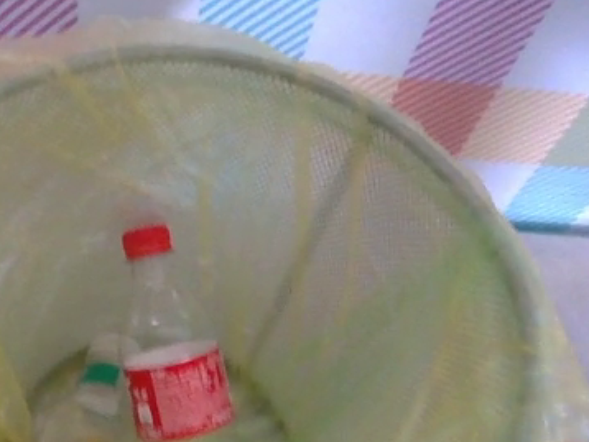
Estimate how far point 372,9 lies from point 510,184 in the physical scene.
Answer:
27.2 cm
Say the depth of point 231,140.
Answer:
35.9 cm
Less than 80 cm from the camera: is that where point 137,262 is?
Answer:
yes
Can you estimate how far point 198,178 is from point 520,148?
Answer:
37.7 cm
